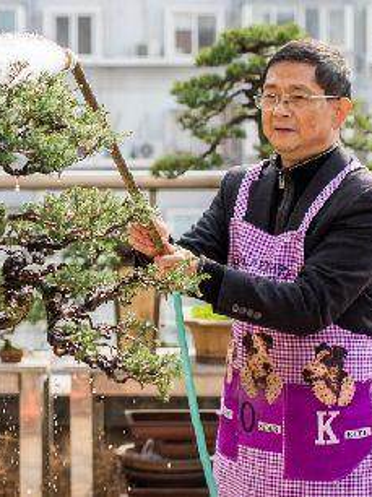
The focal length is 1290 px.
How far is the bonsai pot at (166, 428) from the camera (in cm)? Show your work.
Edges: (127, 426), (217, 427)
Actual size: about 20.7 cm
Apparent size = sqrt((217 - 127)^2 + (427 - 426)^2) = 90 px
Distance = focal length * actual size / apparent size = 1290 * 20.7 / 90 = 296.7 cm
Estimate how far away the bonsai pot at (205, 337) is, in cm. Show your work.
Edges: (185, 323), (231, 323)
Actual size: about 11.1 cm
Apparent size = 231 - 185 = 46 px
Distance = focal length * actual size / apparent size = 1290 * 11.1 / 46 = 311.3 cm
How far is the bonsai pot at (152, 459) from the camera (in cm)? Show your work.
Edges: (117, 456), (199, 461)
Actual size: about 18.6 cm
Apparent size = sqrt((199 - 117)^2 + (461 - 456)^2) = 82 px
Distance = focal length * actual size / apparent size = 1290 * 18.6 / 82 = 292.6 cm
